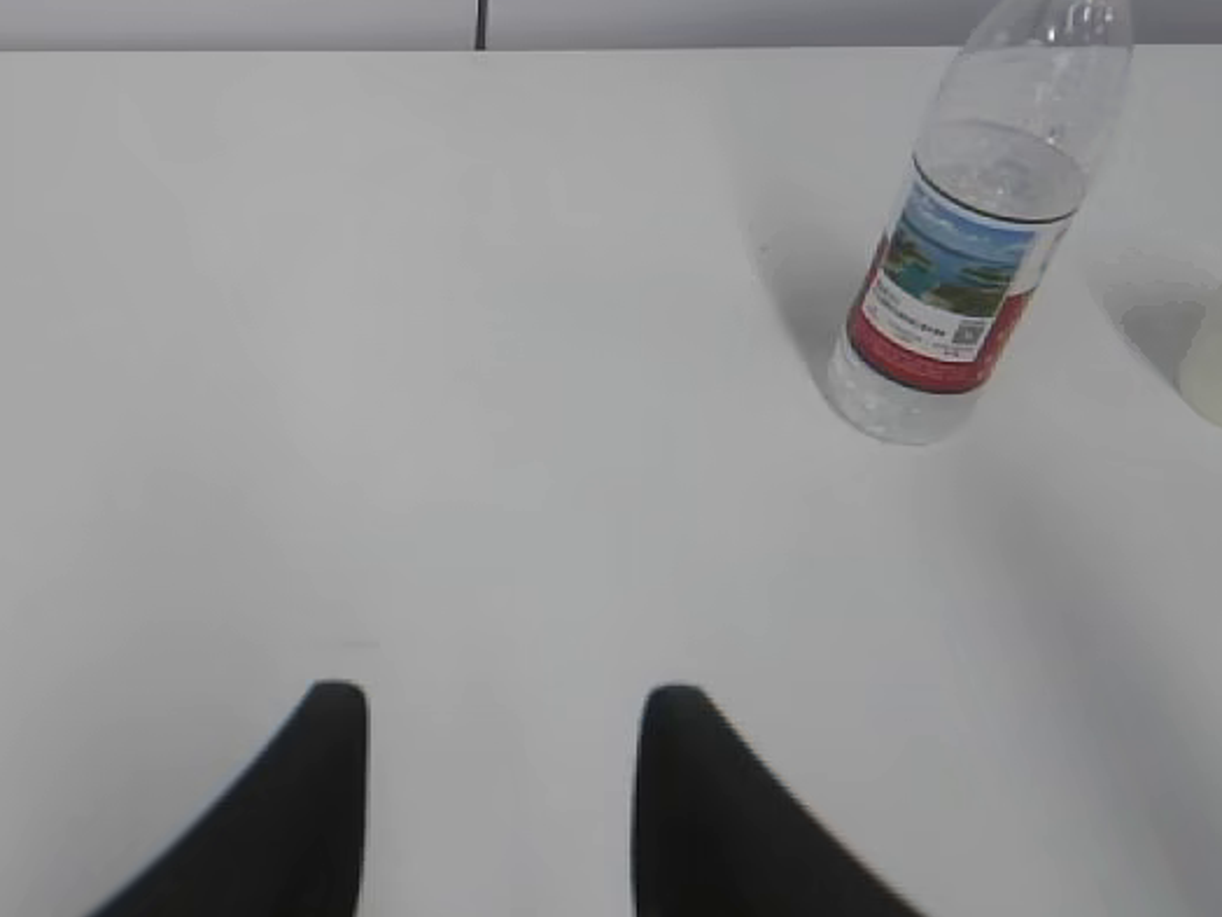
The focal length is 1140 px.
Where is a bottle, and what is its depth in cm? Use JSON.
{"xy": [973, 206], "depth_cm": 41.0}
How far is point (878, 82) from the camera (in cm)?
70.9
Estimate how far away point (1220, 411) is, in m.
0.51
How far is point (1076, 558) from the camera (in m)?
0.45
